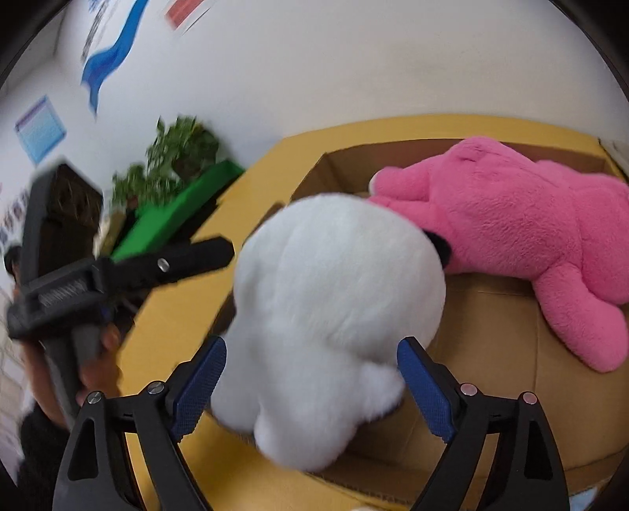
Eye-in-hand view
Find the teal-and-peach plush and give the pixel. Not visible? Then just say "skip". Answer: skip
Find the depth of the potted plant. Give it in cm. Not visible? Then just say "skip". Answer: roughly 80.5 centimetres
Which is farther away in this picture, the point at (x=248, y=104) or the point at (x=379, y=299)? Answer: the point at (x=248, y=104)
